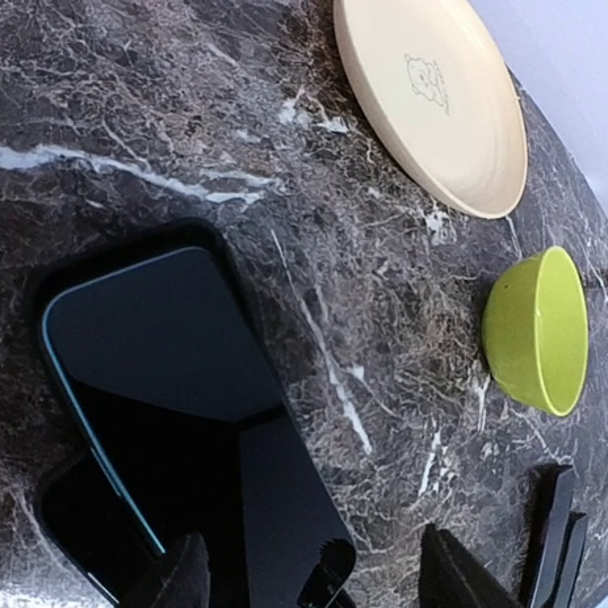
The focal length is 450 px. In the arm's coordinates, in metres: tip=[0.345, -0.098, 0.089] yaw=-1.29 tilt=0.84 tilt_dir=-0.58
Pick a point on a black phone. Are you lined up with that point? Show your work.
Black phone: at (162, 370)
Going straight down, the gripper lands at: (202, 499)
Error right in the image ≈ -0.012 m
Error up in the image ≈ 0.042 m
Image right, in the arm's axes = (cos(yaw), sin(yaw)) = (cos(-1.29), sin(-1.29)) = (0.277, -0.961)
Image up, in the arm's axes = (-sin(yaw), cos(yaw)) = (0.961, 0.277)
Move = error right × image right + error up × image up = -0.012 × (0.277, -0.961) + 0.042 × (0.961, 0.277) = (0.037, 0.023) m
Target = tip + move = (0.345, -0.098) + (0.037, 0.023) = (0.382, -0.075) m
Distance to move = √(0.037² + 0.023²) = 0.044 m
Lined up (within 0.02 m)? 0.044 ≥ 0.02, so no
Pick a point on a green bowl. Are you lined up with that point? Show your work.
Green bowl: at (535, 331)
Going straight down, the gripper lands at: (202, 499)
Error right in the image ≈ 0.184 m
Error up in the image ≈ 0.056 m
Image right, in the arm's axes = (cos(yaw), sin(yaw)) = (cos(-1.29), sin(-1.29)) = (0.277, -0.961)
Image up, in the arm's axes = (-sin(yaw), cos(yaw)) = (0.961, 0.277)
Move = error right × image right + error up × image up = 0.184 × (0.277, -0.961) + 0.056 × (0.961, 0.277) = (0.105, -0.161) m
Target = tip + move = (0.345, -0.098) + (0.105, -0.161) = (0.450, -0.259) m
Distance to move = √(0.105² + (-0.161)²) = 0.192 m
Lined up (within 0.02 m)? 0.192 ≥ 0.02, so no
